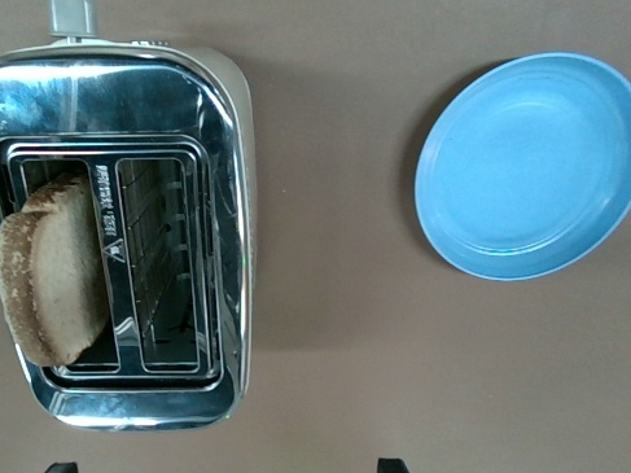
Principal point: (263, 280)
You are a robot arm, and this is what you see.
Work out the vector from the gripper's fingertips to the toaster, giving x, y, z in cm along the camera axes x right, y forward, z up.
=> (-4.9, 9.3, 14.5)
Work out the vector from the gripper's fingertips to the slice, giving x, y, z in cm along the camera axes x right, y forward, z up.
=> (-10.4, 10.3, 6.8)
